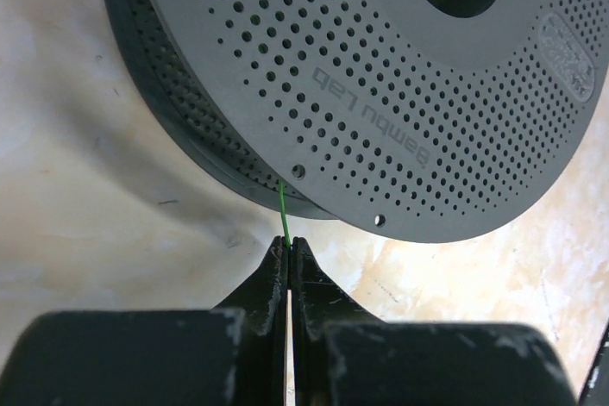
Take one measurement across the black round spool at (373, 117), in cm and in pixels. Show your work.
Actual size ≈ 17.4 cm
Edges: (157, 117), (590, 117)
Size in pixels = 590 - 157 = 433 px
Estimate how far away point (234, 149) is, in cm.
15.0
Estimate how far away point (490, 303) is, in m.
0.241
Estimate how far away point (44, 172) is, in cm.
12.5
